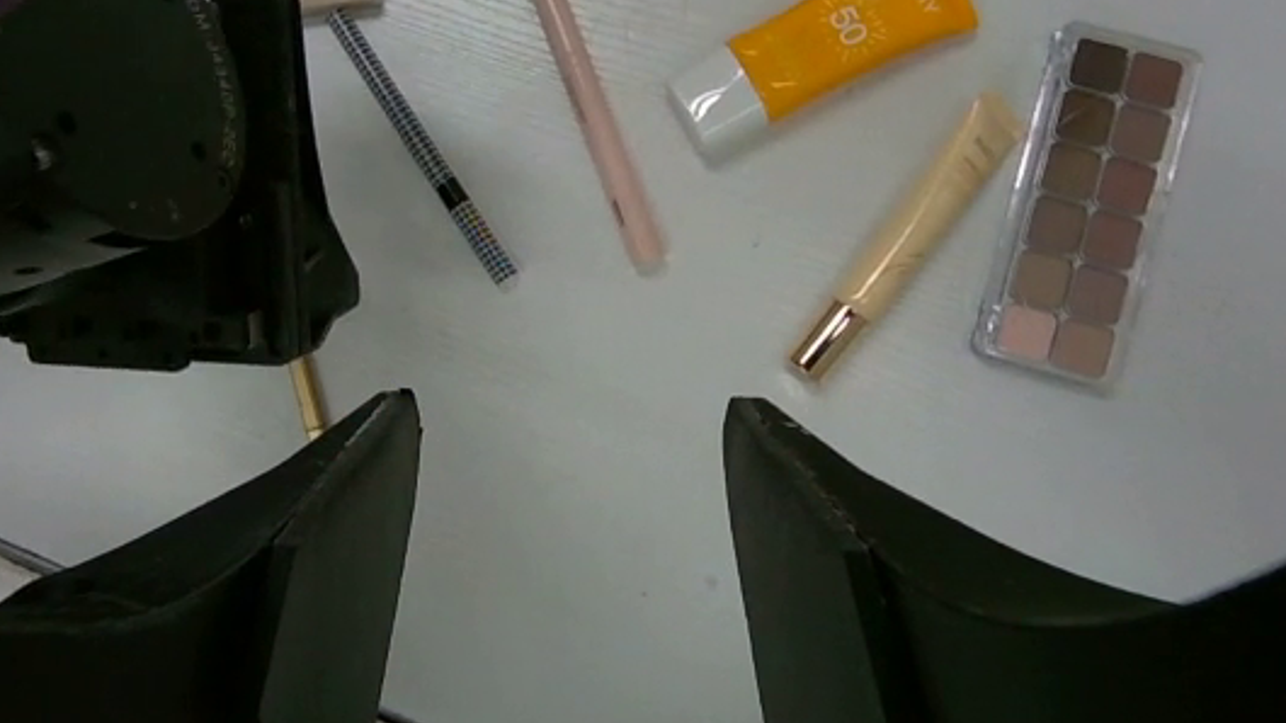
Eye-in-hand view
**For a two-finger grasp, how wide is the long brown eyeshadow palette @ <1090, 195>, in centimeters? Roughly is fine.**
5 centimeters

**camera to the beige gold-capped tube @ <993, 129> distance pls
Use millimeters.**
348 millimeters

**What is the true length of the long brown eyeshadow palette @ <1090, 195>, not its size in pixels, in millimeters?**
128 millimeters

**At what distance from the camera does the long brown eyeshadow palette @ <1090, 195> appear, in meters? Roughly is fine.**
0.35 meters

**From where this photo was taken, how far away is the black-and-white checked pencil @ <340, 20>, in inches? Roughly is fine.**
15 inches

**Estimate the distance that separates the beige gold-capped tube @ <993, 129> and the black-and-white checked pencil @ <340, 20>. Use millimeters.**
252 millimeters

